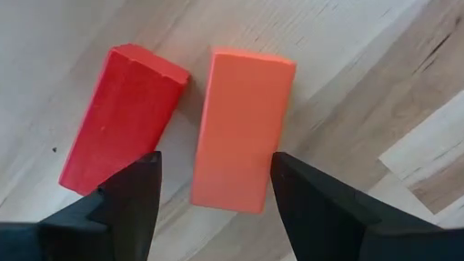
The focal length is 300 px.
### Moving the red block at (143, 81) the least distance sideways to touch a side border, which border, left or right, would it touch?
Left

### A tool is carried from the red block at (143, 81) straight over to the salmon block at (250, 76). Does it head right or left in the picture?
Right

